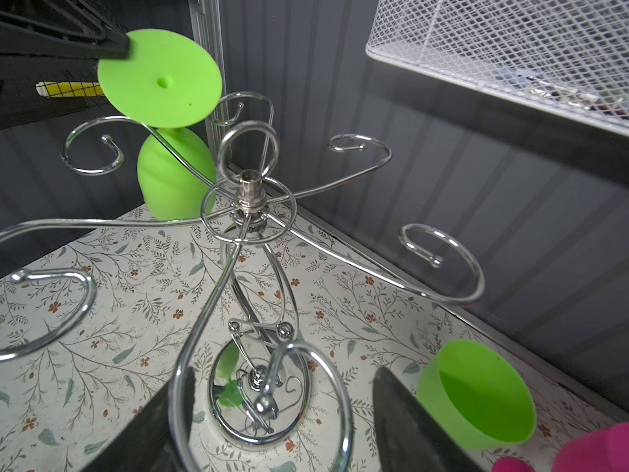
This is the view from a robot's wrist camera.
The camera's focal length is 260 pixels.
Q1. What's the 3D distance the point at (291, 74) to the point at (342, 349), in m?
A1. about 0.480 metres

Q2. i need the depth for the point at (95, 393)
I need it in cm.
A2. about 33.9 centimetres

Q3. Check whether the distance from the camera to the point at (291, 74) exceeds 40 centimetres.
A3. yep

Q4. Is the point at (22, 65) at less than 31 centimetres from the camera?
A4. yep

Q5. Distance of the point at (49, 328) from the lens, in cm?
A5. about 37.9 centimetres

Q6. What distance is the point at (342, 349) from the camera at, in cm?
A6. about 44.0 centimetres

